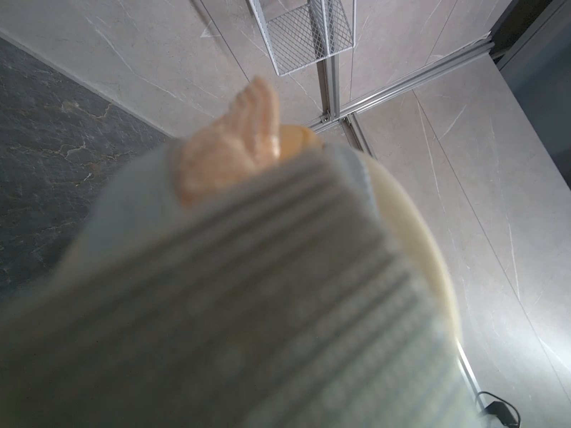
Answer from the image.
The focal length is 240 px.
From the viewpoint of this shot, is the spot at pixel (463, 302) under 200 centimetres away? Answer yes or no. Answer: Yes.
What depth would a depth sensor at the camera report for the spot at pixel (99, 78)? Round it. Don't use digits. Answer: Forty centimetres.
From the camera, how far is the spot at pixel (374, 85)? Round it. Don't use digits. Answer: Seventy-two centimetres.
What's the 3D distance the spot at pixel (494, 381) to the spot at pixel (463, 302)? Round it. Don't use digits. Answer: Twenty centimetres.
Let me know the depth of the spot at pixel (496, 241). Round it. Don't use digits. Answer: Sixty-seven centimetres.
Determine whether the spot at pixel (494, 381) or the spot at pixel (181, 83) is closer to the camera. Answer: The spot at pixel (181, 83).
